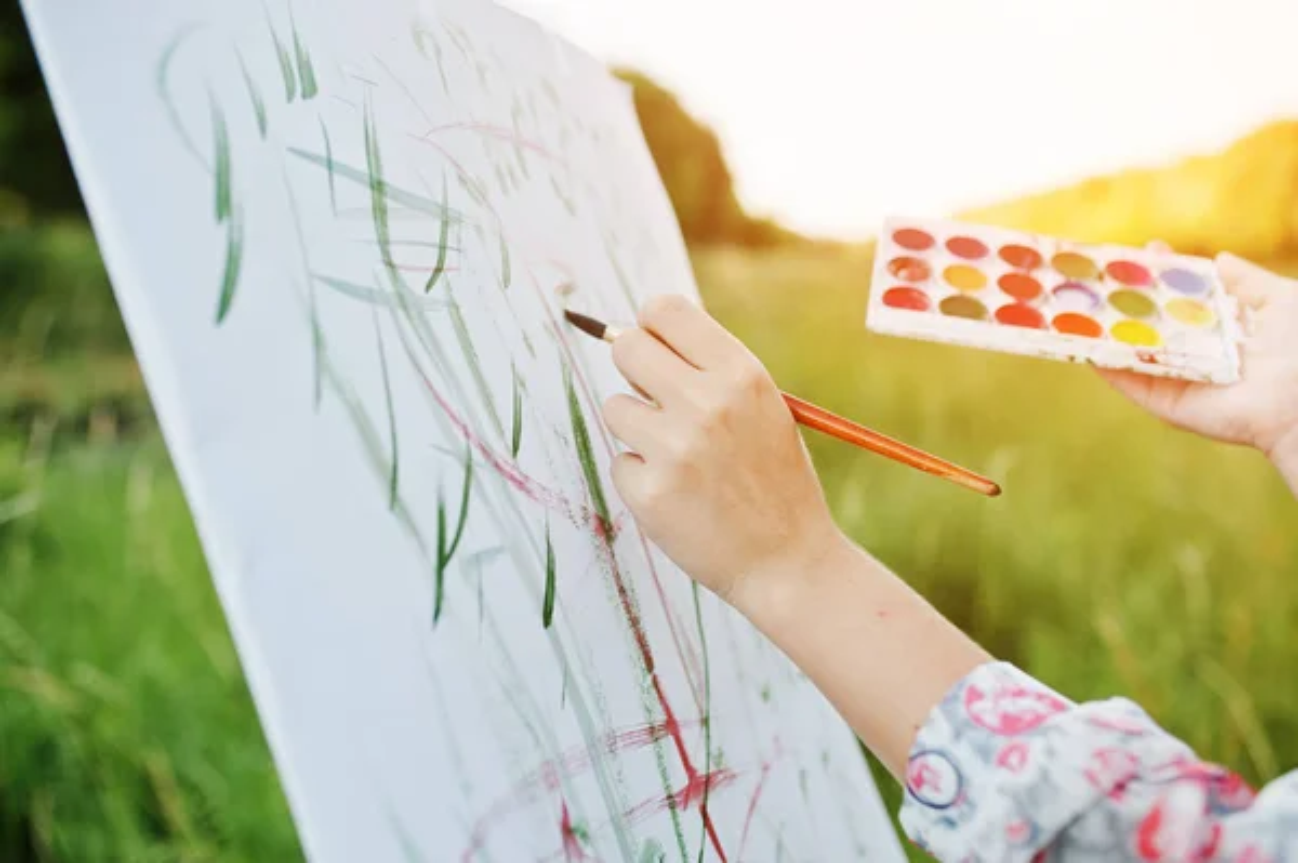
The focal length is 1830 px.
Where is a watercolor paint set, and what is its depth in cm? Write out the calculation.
Location: (1052, 297)
Edges: (875, 271), (1238, 332)
Apparent size = √((1238 - 875)² + (332 - 271)²) = 368 px
Actual size ≈ 17.2 cm
Depth = focal length · actual size / apparent size = 1830 · 17.2 / 368 = 85.5 cm
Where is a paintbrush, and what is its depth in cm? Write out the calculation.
Location: (838, 425)
Edges: (565, 312), (998, 494)
Apparent size = √((998 - 565)² + (494 - 312)²) = 470 px
Actual size ≈ 18.8 cm
Depth = focal length · actual size / apparent size = 1830 · 18.8 / 470 = 73.2 cm
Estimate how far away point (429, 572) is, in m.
0.627
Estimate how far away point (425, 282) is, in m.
0.670
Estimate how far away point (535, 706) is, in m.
0.656
